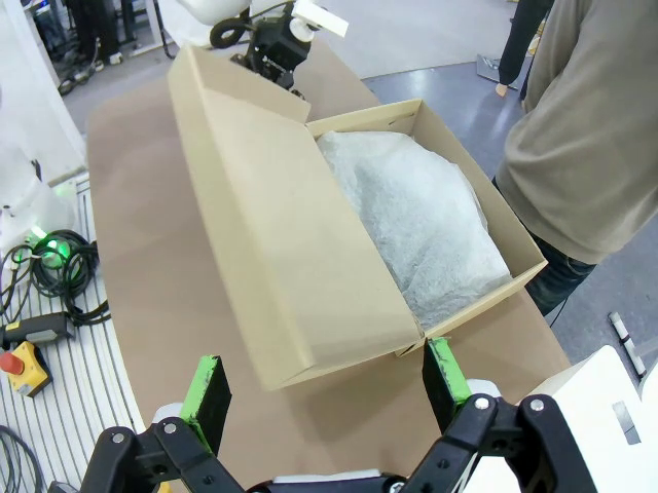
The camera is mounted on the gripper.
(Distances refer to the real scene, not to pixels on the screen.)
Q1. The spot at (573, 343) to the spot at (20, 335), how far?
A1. 1.789 m

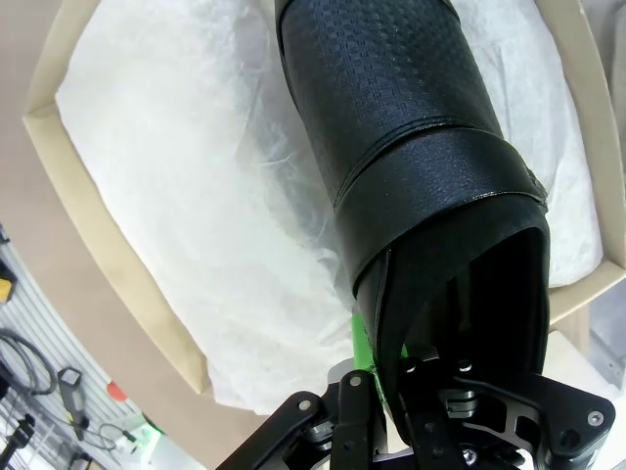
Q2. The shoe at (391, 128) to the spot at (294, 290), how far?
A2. 0.133 m

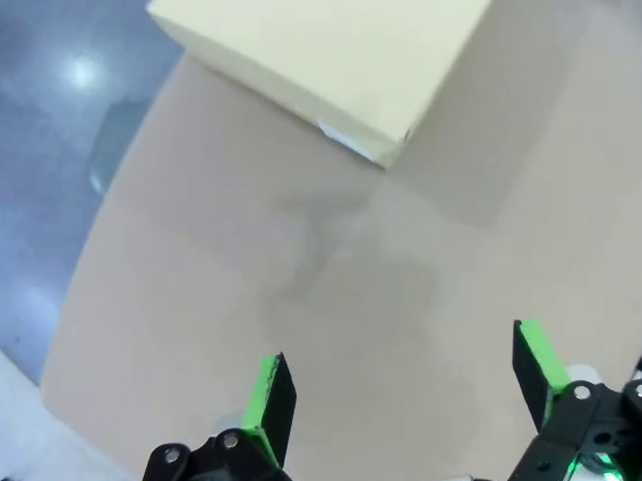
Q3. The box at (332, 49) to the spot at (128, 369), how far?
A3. 0.373 m

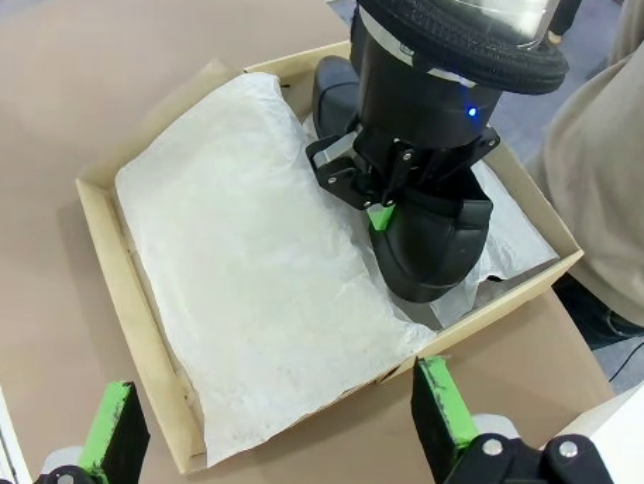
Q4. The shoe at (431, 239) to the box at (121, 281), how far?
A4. 0.308 m

